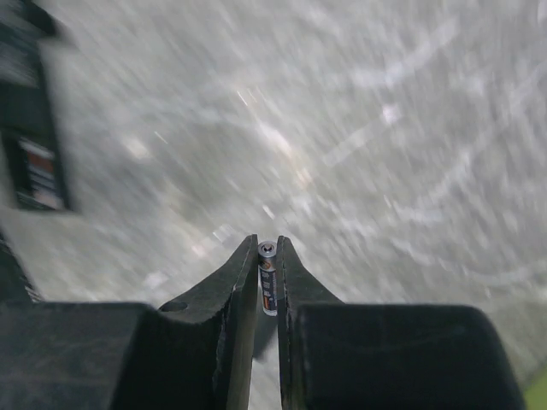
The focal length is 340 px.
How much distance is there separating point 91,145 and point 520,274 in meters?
0.468

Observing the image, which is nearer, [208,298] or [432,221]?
[208,298]

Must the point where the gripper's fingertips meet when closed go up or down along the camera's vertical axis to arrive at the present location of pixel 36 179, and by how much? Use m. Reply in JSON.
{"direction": "up", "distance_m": 0.033}

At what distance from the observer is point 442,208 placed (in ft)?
1.108

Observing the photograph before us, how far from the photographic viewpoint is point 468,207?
1.102 ft

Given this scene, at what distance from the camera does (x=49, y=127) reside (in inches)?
7.37

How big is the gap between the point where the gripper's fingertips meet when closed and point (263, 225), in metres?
0.200

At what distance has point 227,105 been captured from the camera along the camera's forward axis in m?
0.363

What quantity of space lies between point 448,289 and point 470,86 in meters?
0.210

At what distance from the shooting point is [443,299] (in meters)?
0.330

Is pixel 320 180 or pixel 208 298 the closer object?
pixel 208 298

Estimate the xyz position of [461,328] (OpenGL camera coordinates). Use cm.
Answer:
(1.8, -1.2, -3.3)

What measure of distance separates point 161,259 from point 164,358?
13.30 inches

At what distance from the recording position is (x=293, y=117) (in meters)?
0.357

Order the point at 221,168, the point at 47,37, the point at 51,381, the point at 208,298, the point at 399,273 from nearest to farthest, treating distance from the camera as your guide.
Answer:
the point at 51,381
the point at 208,298
the point at 47,37
the point at 399,273
the point at 221,168

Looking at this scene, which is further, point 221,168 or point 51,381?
point 221,168

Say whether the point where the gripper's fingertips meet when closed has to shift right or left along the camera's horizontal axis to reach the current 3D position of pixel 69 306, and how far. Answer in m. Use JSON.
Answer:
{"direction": "left", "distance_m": 0.016}

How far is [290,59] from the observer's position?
36.3 cm

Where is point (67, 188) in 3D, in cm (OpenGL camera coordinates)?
(-13.7, 0.9, -21.5)

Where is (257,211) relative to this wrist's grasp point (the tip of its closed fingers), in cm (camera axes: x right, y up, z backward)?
(-1.8, 1.0, -20.1)

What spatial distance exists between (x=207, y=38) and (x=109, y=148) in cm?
16.2

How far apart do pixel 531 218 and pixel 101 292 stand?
1.468 ft

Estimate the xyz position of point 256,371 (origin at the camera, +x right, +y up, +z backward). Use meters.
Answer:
(-0.007, -0.049, -0.097)

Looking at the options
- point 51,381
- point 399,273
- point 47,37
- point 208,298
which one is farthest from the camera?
point 399,273

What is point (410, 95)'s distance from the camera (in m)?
0.350

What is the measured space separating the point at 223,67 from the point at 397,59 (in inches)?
7.35

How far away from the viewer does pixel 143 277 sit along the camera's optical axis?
35.2 cm
